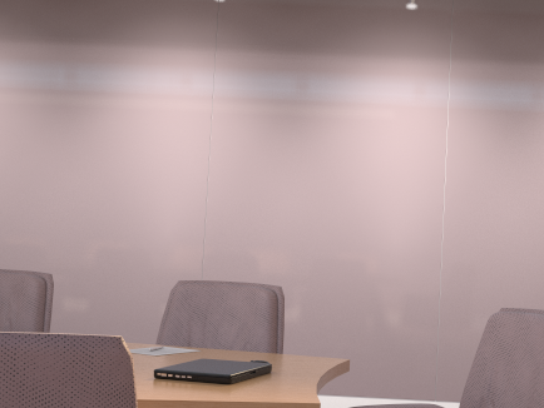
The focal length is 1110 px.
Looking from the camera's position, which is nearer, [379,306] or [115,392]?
[115,392]

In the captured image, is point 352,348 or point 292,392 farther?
point 352,348

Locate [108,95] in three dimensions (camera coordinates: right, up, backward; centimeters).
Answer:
(-108, 72, -751)

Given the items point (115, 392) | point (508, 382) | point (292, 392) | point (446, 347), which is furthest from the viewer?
point (446, 347)

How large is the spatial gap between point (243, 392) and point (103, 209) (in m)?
4.72

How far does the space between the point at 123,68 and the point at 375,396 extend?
272 cm

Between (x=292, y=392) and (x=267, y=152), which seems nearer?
(x=292, y=392)

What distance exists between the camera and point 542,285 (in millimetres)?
7066

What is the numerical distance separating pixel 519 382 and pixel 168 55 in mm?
4554

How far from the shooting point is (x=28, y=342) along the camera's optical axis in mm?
2180

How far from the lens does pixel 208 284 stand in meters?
4.56

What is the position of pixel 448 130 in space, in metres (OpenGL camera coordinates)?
(1.15, 0.48, -7.19)

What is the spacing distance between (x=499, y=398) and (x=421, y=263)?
3701mm

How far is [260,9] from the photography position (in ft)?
24.2

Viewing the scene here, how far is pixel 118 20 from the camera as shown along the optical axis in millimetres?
7521

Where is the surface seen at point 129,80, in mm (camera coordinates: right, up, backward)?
(-937, 822, -7495)

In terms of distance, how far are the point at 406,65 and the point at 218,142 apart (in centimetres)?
134

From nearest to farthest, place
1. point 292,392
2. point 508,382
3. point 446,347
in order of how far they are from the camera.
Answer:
1. point 292,392
2. point 508,382
3. point 446,347

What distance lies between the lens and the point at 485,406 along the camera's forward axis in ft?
11.6

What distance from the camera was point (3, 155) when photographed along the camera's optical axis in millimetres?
7599

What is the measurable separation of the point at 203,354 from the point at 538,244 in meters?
3.88

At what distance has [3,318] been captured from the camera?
469cm

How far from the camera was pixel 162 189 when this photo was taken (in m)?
7.44
